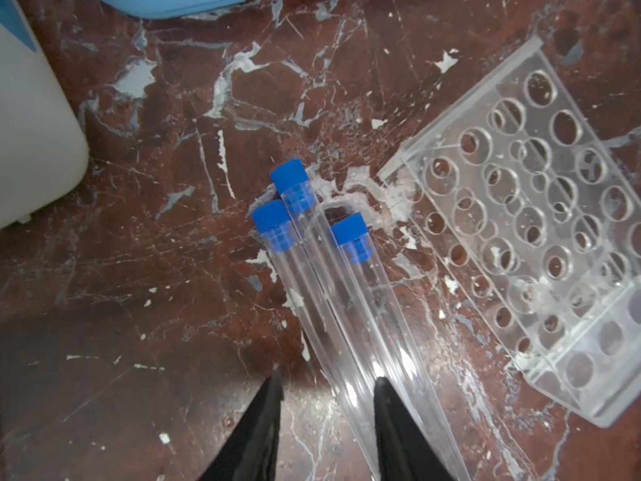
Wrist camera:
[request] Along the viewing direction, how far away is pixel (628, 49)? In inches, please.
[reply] 6.0 inches
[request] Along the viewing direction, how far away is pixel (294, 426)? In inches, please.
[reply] 5.2 inches
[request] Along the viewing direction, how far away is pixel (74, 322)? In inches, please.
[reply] 5.0 inches
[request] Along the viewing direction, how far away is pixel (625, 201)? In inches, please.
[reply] 5.9 inches
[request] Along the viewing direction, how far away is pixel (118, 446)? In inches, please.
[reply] 5.0 inches
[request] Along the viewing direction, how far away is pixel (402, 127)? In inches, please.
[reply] 5.5 inches
